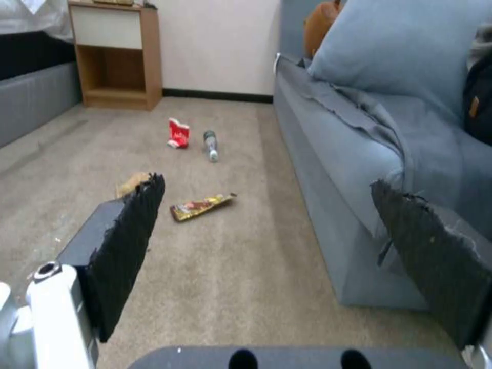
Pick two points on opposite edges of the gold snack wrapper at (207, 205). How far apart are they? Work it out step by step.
Real size ≈ 20.4 cm
Opposite edges: (172, 214), (230, 200)
Apparent size = √((230 − 172)² + (214 − 200)²) = 60 px
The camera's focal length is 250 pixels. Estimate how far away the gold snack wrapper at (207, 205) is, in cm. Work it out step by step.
Distance = focal length × real size ÷ apparent size = 250 × 20.4 ÷ 60 = 85.0 cm
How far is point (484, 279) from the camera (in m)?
0.067
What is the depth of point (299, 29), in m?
1.597
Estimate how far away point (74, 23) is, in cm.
137.5
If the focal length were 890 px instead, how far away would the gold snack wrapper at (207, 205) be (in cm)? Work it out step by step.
Distance = focal length × real size ÷ apparent size = 890 × 20.4 ÷ 60 = 302.6 cm
